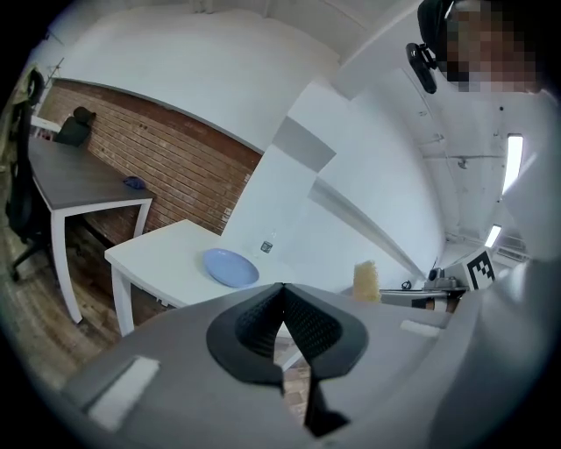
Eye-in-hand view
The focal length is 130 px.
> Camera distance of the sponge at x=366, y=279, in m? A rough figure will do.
about 0.14 m
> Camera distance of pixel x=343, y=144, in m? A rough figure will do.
about 0.99 m
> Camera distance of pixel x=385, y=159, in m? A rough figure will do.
about 1.16 m
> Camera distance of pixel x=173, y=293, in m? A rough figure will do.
about 0.27 m
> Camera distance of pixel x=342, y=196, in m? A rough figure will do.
about 1.11 m
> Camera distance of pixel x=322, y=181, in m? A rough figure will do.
about 1.01 m
